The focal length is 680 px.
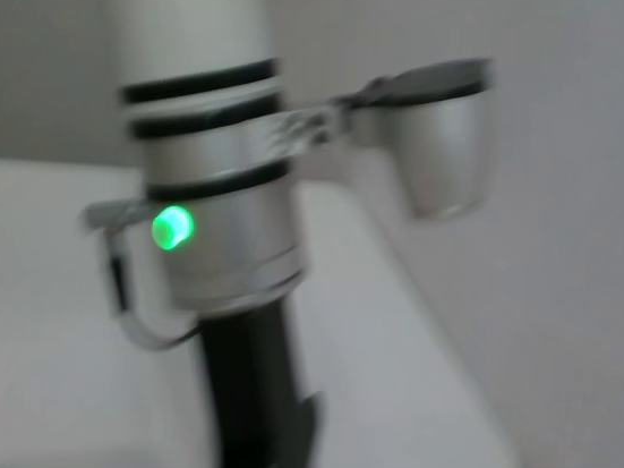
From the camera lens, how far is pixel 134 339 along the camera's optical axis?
0.525 meters

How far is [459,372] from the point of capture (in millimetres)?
593

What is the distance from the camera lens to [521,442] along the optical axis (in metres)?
0.546

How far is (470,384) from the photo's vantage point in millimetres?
586

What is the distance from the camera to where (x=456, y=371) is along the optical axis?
23.36 inches

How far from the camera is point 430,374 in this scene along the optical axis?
583 mm

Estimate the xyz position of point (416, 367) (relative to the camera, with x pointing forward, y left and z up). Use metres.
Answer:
(0.585, -0.089, -0.114)

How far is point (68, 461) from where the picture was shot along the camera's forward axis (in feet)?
1.444

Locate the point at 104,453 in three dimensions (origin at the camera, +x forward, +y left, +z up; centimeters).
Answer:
(45.0, 13.3, -14.2)

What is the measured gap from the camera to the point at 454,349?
61.2 cm

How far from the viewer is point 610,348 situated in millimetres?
466

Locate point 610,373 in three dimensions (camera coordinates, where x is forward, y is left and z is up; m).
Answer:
(0.468, -0.204, -0.095)
